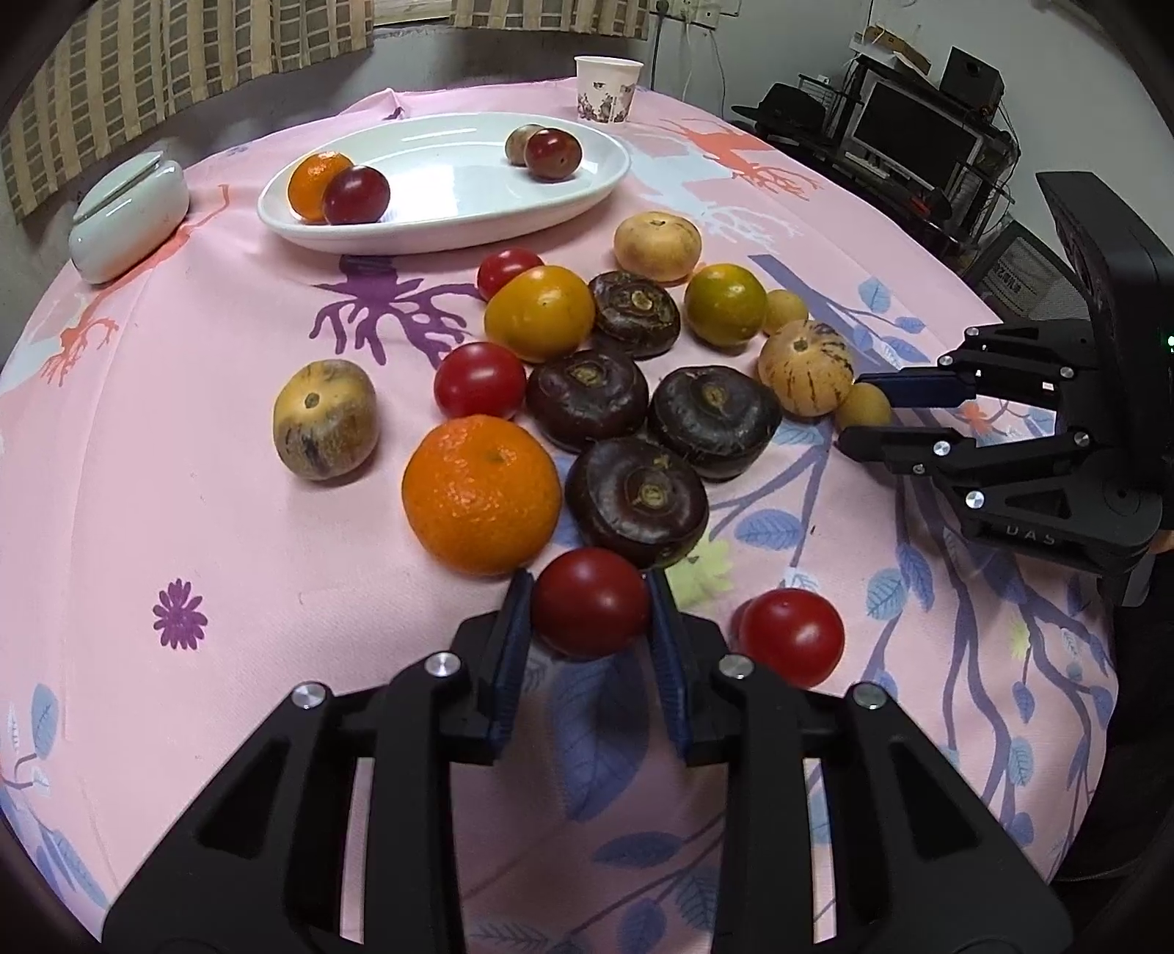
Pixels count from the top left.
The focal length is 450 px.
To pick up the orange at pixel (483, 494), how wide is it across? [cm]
4.2 cm
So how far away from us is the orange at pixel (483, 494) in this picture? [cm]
10.9 cm
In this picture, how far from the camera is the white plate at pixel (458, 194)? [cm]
25.2 cm
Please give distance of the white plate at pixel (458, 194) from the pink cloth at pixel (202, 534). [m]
0.251 m
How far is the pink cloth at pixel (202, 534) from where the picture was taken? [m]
0.116 m
